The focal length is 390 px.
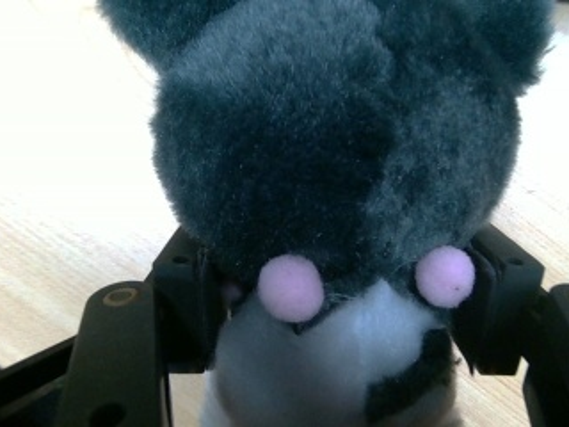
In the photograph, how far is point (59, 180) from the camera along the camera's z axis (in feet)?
0.503

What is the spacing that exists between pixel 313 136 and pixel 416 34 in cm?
2.3

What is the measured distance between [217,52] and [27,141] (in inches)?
4.92

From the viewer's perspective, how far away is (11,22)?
0.477 feet

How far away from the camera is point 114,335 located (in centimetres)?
6.1

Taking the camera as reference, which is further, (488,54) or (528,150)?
(528,150)

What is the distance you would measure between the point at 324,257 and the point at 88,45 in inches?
5.14

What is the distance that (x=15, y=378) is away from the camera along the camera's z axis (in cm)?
6.3

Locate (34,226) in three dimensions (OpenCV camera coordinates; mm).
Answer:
(-99, 5, 157)

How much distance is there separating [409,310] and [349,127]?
0.037 metres

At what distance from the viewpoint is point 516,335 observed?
7.6 centimetres

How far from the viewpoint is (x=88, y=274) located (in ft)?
0.519

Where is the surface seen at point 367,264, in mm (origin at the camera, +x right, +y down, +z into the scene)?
(15, 9, 69)

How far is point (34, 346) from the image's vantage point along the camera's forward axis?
0.165 m

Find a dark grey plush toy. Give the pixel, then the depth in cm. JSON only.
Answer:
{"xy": [331, 134], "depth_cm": 6.2}

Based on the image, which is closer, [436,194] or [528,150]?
[436,194]

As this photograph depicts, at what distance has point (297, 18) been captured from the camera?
6.1cm
